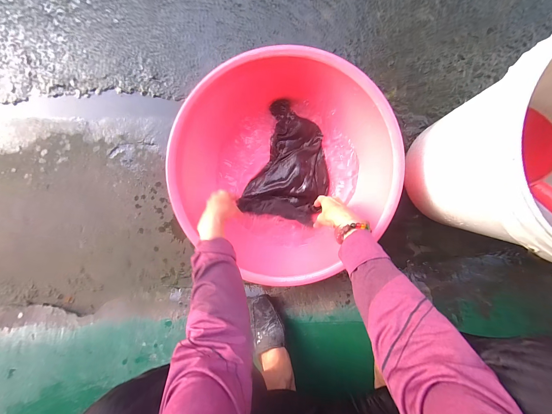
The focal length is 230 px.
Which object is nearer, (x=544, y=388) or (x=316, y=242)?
(x=544, y=388)

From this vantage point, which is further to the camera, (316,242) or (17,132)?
(17,132)

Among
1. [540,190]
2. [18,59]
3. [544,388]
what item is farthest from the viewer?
[18,59]

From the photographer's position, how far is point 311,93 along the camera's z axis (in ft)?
1.810

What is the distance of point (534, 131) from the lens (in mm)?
423

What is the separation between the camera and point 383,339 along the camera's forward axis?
28.6 cm

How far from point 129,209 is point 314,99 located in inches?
23.16

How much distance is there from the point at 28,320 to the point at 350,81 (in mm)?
1074

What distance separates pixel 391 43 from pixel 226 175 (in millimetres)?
529

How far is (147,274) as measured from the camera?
2.223 ft

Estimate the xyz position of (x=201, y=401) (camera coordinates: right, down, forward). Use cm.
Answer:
(-7.3, 18.9, 22.7)

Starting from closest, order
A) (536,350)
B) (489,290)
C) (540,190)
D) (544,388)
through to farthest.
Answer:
1. (544,388)
2. (536,350)
3. (540,190)
4. (489,290)

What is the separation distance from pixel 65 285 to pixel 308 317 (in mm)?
732

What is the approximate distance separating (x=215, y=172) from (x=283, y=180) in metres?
0.179

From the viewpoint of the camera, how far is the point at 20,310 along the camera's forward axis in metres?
0.692

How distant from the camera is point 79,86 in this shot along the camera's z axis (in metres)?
0.682

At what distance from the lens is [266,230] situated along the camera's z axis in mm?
610

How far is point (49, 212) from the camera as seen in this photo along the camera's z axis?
69.7 centimetres

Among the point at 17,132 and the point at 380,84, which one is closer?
the point at 380,84

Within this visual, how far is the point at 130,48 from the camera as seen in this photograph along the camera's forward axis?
2.163ft

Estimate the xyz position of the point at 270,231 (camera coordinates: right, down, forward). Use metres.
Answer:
(-0.013, 0.065, 0.610)

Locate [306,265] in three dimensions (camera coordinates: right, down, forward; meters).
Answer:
(0.081, 0.155, 0.620)

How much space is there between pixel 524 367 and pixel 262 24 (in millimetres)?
789
